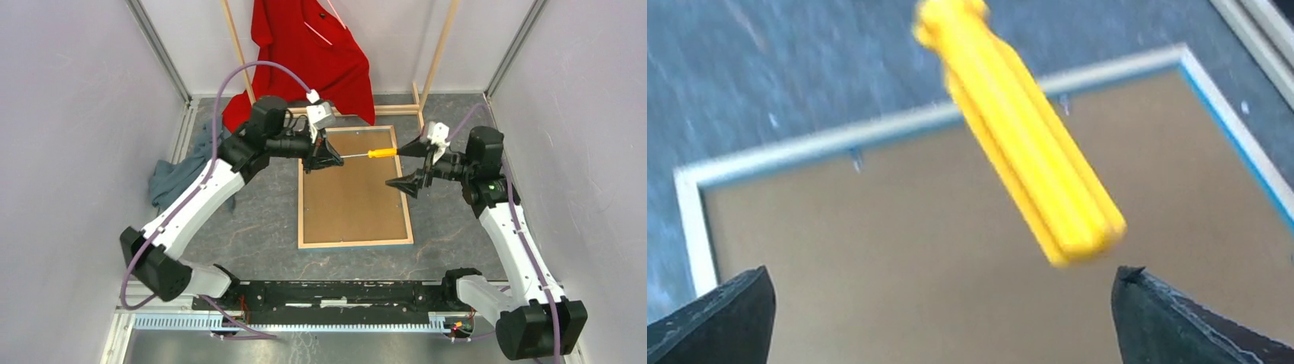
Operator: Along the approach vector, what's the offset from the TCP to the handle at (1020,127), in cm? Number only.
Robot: 1.6
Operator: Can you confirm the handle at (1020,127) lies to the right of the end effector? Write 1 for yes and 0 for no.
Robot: 1
